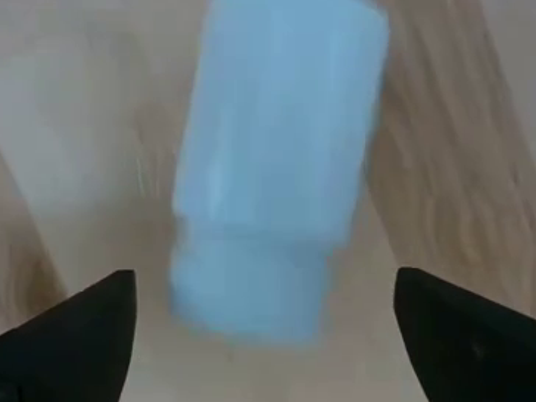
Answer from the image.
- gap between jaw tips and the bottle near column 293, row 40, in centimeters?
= 5.4
